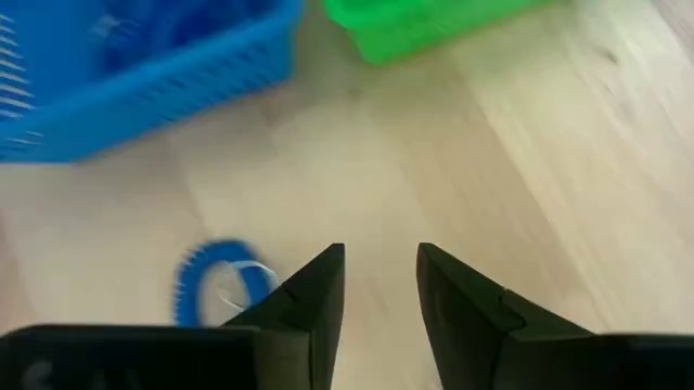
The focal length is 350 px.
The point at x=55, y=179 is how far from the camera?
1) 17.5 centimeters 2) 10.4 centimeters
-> 1
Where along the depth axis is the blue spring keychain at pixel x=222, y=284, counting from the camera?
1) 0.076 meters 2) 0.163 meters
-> 2
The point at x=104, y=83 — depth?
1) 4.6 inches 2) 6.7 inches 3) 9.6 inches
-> 1
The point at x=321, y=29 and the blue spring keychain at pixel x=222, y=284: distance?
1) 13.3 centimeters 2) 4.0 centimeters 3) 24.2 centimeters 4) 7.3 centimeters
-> 1
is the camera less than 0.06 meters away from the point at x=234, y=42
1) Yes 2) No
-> 2
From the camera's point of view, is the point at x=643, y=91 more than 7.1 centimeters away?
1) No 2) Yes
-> 2
